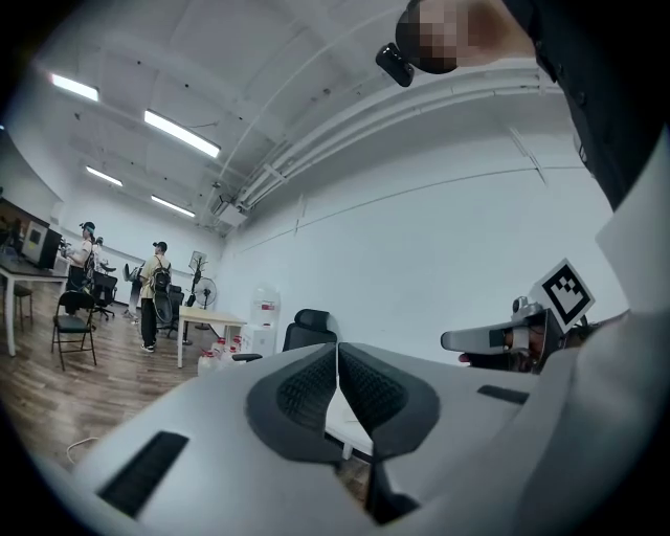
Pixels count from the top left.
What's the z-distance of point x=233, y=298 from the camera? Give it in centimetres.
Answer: 288.8 centimetres
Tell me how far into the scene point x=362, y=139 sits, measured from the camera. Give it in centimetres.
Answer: 166.1 centimetres
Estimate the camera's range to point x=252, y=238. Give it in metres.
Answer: 2.928 metres
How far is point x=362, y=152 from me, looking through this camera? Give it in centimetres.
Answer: 159.4 centimetres
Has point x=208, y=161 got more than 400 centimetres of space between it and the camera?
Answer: No
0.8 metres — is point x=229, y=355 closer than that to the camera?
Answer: No
